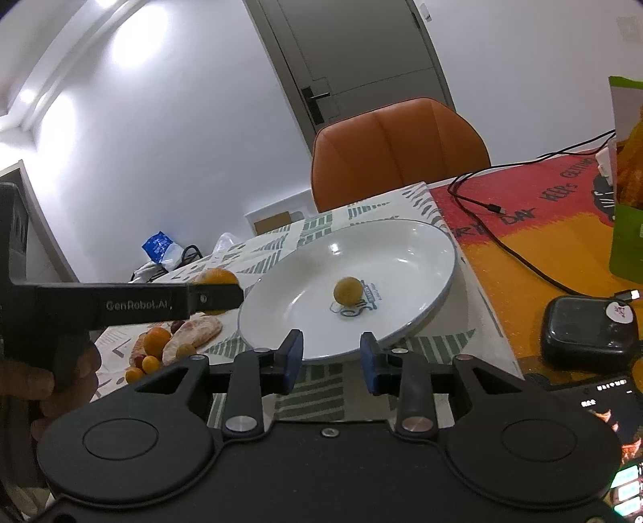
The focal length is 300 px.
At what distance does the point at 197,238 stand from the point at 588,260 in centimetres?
212.1

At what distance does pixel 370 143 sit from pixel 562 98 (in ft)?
1.933

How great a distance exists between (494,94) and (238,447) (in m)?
1.343

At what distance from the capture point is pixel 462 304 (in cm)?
21.6

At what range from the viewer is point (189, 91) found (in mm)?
1482

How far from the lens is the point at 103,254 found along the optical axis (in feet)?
6.774

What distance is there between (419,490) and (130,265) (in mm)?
2657

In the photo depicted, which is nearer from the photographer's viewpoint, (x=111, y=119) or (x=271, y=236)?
(x=271, y=236)

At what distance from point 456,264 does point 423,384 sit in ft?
0.521

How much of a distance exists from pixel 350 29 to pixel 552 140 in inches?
48.93

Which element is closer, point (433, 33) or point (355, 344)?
point (355, 344)

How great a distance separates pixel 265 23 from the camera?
127.7 cm

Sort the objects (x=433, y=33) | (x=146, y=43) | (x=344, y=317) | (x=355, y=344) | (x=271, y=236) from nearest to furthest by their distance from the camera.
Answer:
(x=355, y=344), (x=344, y=317), (x=271, y=236), (x=433, y=33), (x=146, y=43)

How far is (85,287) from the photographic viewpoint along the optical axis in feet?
0.336

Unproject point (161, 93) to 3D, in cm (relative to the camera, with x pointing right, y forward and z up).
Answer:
(-109.1, 147.8, 111.8)

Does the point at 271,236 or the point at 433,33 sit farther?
the point at 433,33

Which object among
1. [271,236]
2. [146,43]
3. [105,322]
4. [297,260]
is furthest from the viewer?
[146,43]

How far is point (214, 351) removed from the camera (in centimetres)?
29.9

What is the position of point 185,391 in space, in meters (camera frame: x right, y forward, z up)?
(-0.037, 0.066, -0.032)

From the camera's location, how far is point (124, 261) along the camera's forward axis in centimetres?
208.1

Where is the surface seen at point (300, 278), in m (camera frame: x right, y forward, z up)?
(-0.034, 0.336, -0.014)

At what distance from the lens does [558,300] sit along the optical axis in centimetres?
16.0

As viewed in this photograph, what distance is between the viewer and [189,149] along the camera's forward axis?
166.7 centimetres
